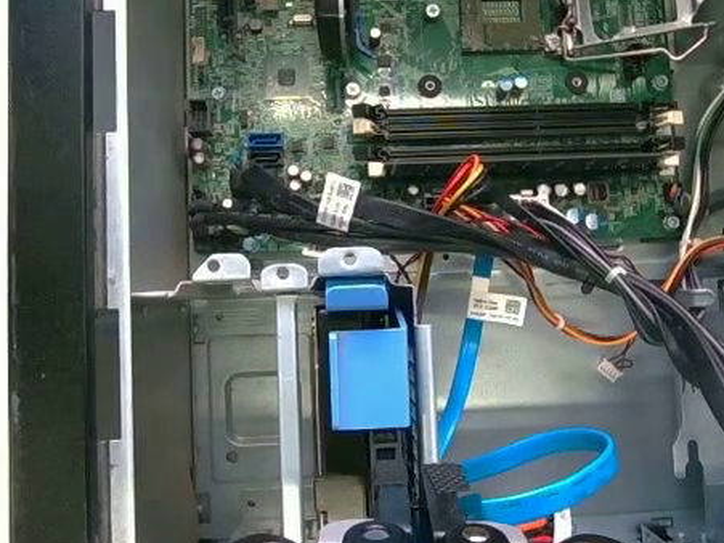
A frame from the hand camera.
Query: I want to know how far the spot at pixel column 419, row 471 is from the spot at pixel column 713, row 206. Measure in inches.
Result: 9.7
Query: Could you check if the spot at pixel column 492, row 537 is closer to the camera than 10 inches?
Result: Yes.
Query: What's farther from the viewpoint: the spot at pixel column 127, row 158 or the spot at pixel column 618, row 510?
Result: spot at pixel column 618, row 510
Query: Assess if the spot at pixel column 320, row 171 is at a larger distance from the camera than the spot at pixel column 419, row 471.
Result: Yes.
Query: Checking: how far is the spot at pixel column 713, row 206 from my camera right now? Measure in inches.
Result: 12.7
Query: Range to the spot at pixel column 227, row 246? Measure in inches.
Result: 12.1
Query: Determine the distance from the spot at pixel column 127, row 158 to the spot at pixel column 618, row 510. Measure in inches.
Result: 11.4
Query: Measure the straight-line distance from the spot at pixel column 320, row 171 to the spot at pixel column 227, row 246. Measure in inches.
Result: 2.3
